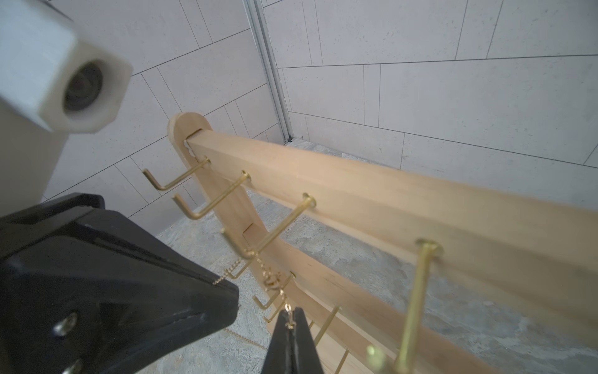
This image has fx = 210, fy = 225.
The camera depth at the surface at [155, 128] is 53.1 centimetres.
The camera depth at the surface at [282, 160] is 8.7 centimetres.
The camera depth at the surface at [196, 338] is 11.6 centimetres.
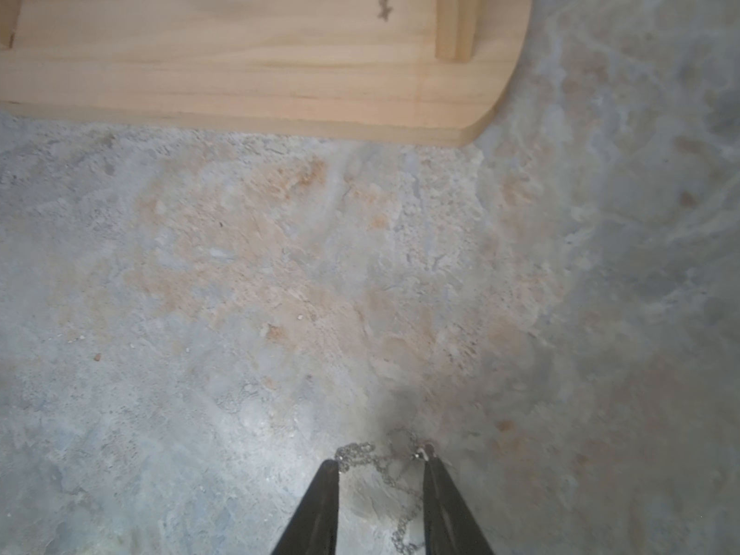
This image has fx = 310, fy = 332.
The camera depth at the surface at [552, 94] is 11.8 centimetres.
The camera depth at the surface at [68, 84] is 15.1 centimetres.
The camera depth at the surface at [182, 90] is 13.7 centimetres.
